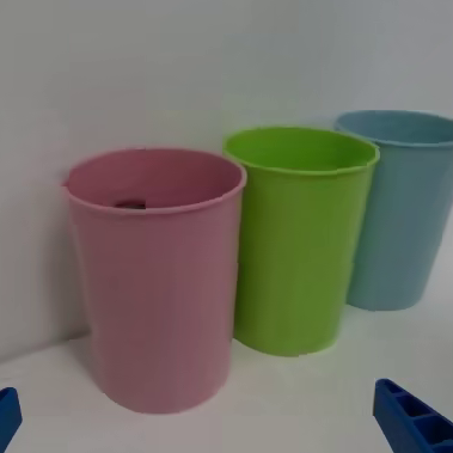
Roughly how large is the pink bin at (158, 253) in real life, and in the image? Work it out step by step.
Real size ~ 26.7 cm
Opposite edges: (155, 148), (155, 411)
Size in the image = 411 - 148 = 263 px
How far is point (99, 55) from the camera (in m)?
0.442
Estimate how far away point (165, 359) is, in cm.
43.2
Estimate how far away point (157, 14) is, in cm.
45.3
